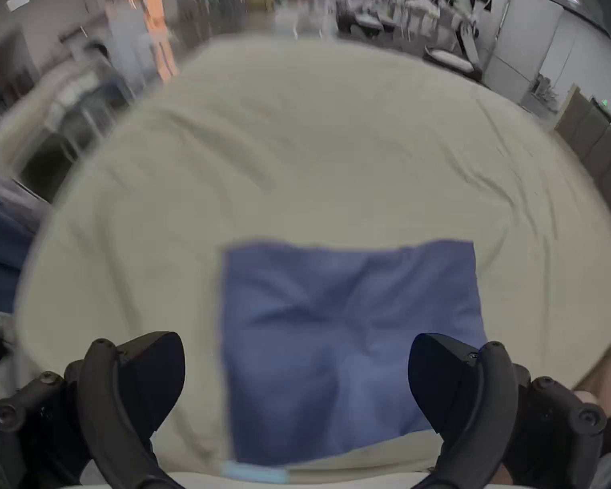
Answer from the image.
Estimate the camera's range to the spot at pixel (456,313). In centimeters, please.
21.5cm.

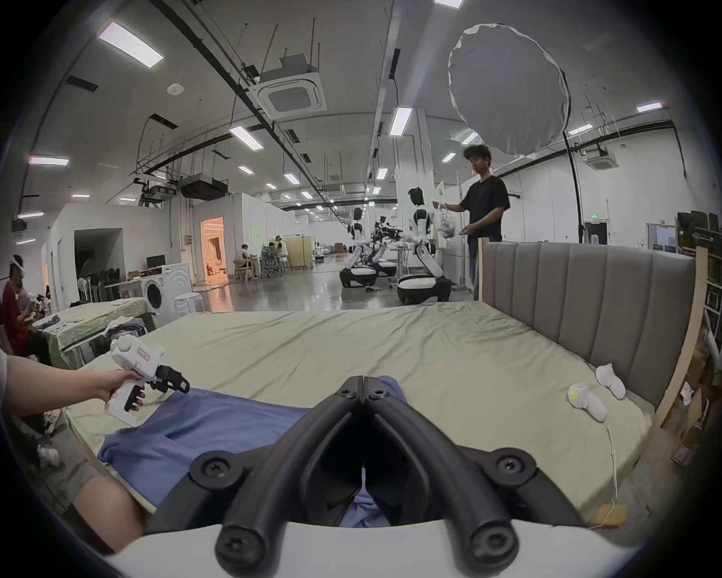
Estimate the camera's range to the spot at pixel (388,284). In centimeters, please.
444.3cm.

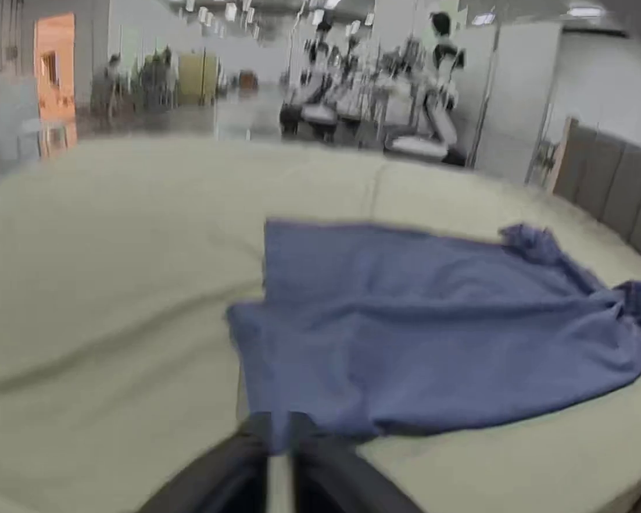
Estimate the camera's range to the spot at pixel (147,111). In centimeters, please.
557.0cm.

